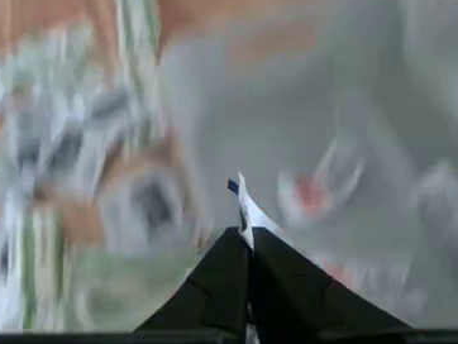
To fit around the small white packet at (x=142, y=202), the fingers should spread 0.053 m.
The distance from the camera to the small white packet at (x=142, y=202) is 0.266 m.
